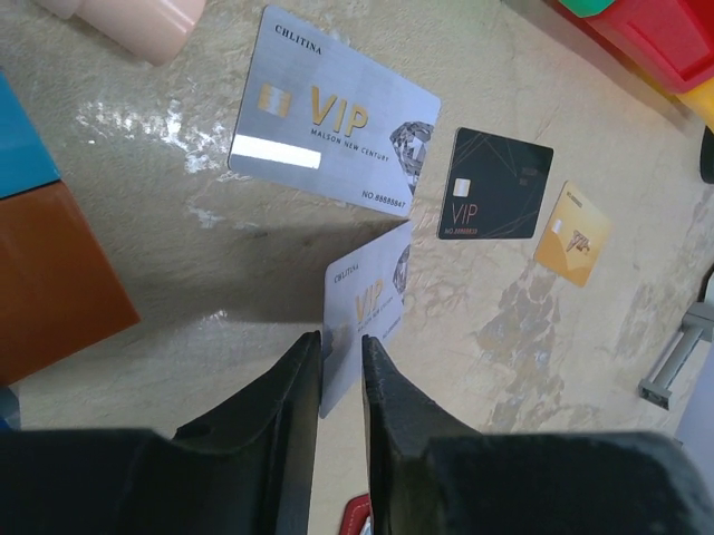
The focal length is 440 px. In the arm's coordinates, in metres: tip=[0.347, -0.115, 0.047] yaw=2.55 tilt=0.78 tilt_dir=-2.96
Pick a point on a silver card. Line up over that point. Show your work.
Silver card: at (368, 295)
Where the gripper would land: (291, 308)
Gap right in the picture ≈ 0.024 m
Gap up in the picture ≈ 0.007 m
Picture right, in the arm's axes = (cos(yaw), sin(yaw)) = (cos(2.55), sin(2.55)) = (-0.830, 0.558)
Picture up, in the arm's axes = (-sin(yaw), cos(yaw)) = (-0.558, -0.830)
Move = gap right * picture right + gap up * picture up = 0.024 * (-0.830, 0.558) + 0.007 * (-0.558, -0.830) = (-0.024, 0.008) m
Target = tip + move = (0.347, -0.115) + (-0.024, 0.008) = (0.323, -0.107) m
Length of the move = sqrt((-0.024)^2 + 0.008^2) = 0.025 m
Lined up before moving (within 0.02 m)? 0.025 >= 0.02, so no
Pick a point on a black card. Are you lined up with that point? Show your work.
Black card: at (494, 184)
Where the gripper would land: (291, 308)
Gap right in the picture ≈ 0.121 m
Gap up in the picture ≈ 0.041 m
Picture right, in the arm's axes = (cos(yaw), sin(yaw)) = (cos(2.55), sin(2.55)) = (-0.830, 0.558)
Picture up, in the arm's axes = (-sin(yaw), cos(yaw)) = (-0.558, -0.830)
Move = gap right * picture right + gap up * picture up = 0.121 * (-0.830, 0.558) + 0.041 * (-0.558, -0.830) = (-0.123, 0.033) m
Target = tip + move = (0.347, -0.115) + (-0.123, 0.033) = (0.224, -0.082) m
Length of the move = sqrt((-0.123)^2 + 0.033^2) = 0.127 m
Lined up (within 0.02 m)? 0.127 >= 0.02, so no
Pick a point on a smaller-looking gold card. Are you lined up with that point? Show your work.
Smaller-looking gold card: at (572, 234)
Where the gripper would land: (291, 308)
Gap right in the picture ≈ 0.213 m
Gap up in the picture ≈ 0.000 m
Picture right, in the arm's axes = (cos(yaw), sin(yaw)) = (cos(2.55), sin(2.55)) = (-0.830, 0.558)
Picture up, in the arm's axes = (-sin(yaw), cos(yaw)) = (-0.558, -0.830)
Move = gap right * picture right + gap up * picture up = 0.213 * (-0.830, 0.558) + 0.000 * (-0.558, -0.830) = (-0.177, 0.119) m
Target = tip + move = (0.347, -0.115) + (-0.177, 0.119) = (0.170, 0.004) m
Length of the move = sqrt((-0.177)^2 + 0.119^2) = 0.213 m
Lined up (within 0.02 m)? 0.213 >= 0.02, so no
